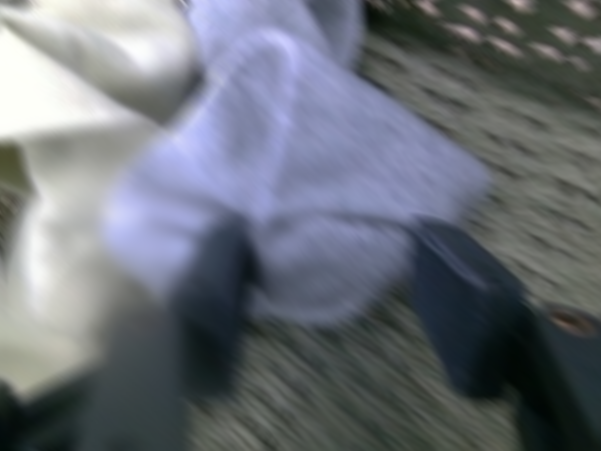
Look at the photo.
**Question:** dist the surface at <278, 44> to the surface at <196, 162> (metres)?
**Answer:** 0.031 metres

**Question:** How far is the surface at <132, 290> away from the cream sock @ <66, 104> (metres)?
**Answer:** 0.045 metres

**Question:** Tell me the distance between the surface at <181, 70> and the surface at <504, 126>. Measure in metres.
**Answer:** 0.109 metres

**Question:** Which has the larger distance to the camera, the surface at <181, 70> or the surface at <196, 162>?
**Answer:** the surface at <181, 70>

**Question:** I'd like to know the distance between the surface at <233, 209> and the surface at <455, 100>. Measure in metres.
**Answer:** 0.099 metres

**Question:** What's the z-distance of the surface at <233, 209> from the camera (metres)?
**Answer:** 0.094 metres

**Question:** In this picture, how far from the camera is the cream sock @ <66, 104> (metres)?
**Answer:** 0.081 metres

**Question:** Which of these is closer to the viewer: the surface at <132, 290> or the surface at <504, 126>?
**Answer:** the surface at <132, 290>

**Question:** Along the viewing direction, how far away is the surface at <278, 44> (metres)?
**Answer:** 0.086 metres

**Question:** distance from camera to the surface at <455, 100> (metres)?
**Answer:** 0.148 metres

